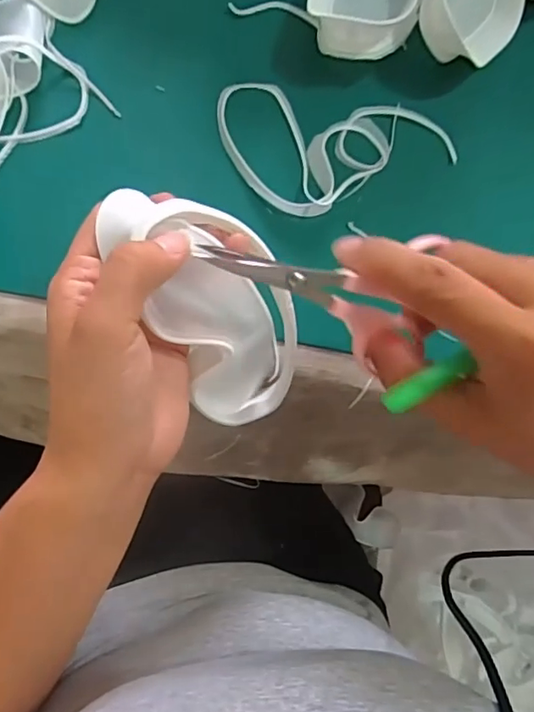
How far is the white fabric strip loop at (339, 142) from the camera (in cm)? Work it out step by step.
Opposite edges: (216, 121), (457, 162)
Physical size ≈ 14.1 cm
Apparent size = √((457 − 216)² + (162 − 121)²) = 244 px
Focal length ≈ 540 px
Depth = focal length × physical size ÷ apparent size = 540 × 14.1 ÷ 244 = 31.2 cm
